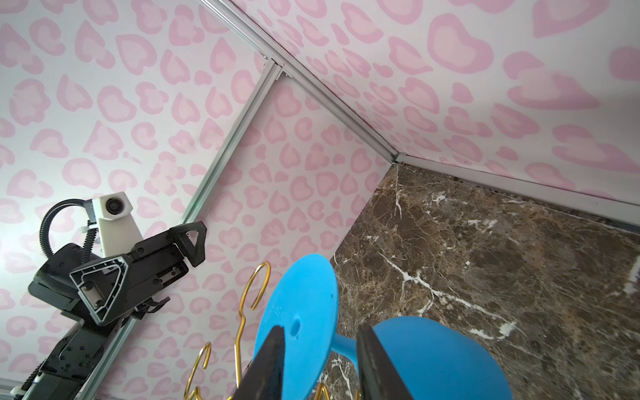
Query: Tell me the distance between the spot at (531, 357) and the spot at (482, 40). Answer in inches.
Result: 12.8 in
Query: How do the spot at (482, 40) and the spot at (531, 357) compare, which is closer to the camera?
Result: The spot at (482, 40)
Query: Tell me the distance from the viewpoint to the spot at (149, 366). Answer in inches.
Result: 28.6 in
Query: Depth reading at the spot at (68, 21)? Answer in inches.
Result: 18.7 in
